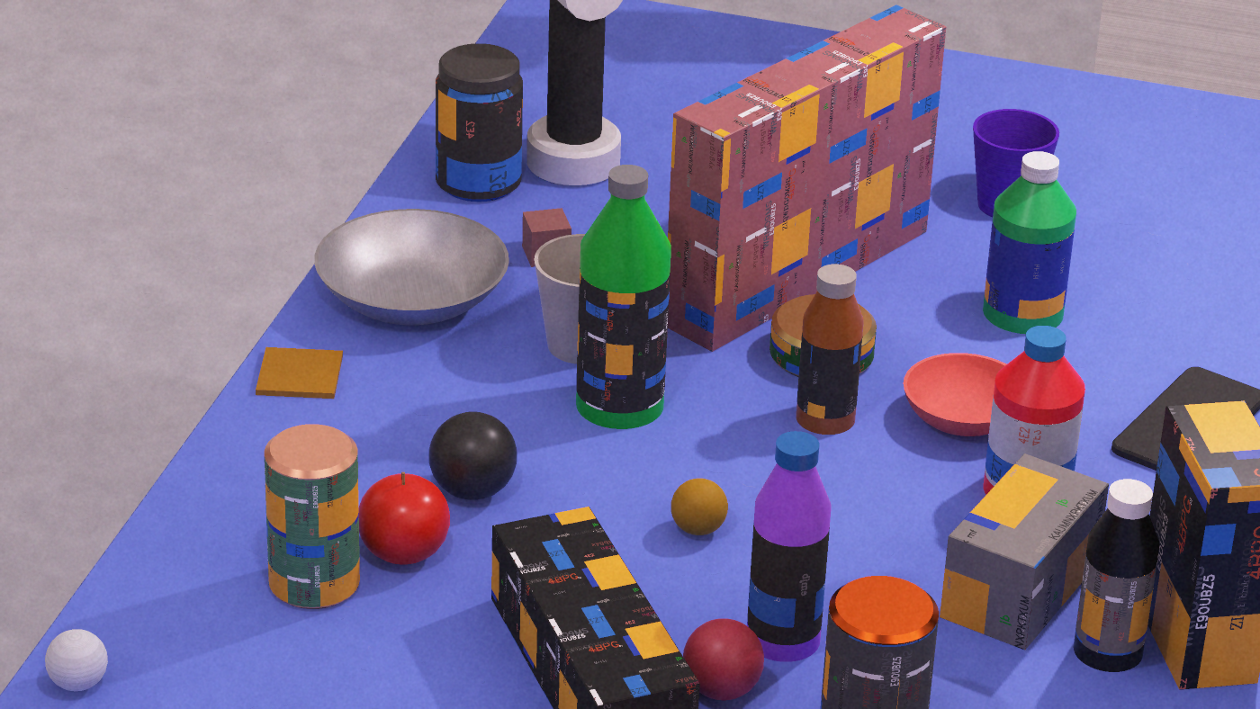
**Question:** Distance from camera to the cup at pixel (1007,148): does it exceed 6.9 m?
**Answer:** no

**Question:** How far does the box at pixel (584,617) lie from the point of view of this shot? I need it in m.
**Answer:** Approximately 2.23 m.

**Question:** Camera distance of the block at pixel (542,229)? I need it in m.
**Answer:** It's 2.72 m away.

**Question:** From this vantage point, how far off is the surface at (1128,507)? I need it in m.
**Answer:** That's 2.24 m.

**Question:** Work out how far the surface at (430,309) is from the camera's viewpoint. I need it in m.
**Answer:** Approximately 2.60 m.

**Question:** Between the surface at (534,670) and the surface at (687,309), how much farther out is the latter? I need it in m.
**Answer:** About 0.36 m.

